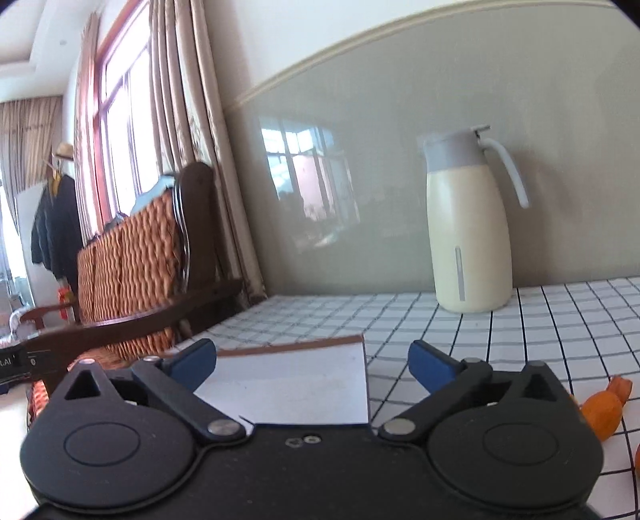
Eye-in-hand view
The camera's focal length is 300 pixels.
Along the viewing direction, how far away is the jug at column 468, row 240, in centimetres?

About 38.0 centimetres

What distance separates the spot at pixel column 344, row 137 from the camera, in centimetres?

About 59.4 centimetres

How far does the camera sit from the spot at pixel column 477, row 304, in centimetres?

About 39.1 centimetres

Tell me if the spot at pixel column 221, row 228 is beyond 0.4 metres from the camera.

Yep

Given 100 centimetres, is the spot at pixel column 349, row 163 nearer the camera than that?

Yep

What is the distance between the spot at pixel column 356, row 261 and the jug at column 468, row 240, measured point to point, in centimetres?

About 30.0 centimetres

